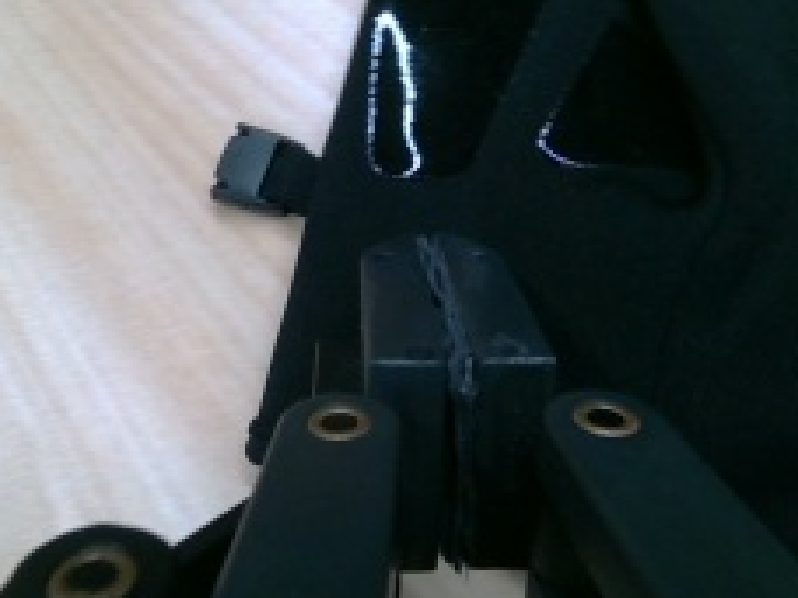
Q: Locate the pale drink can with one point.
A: There isn't a pale drink can in this view.
Q: Looking at the small strap buckle, how wide is it?
A: Somewhere near 0.013 m.
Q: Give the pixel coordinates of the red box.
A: No red box in view, so I can't say.
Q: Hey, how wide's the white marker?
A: I can't tell, because I don't see any white marker.
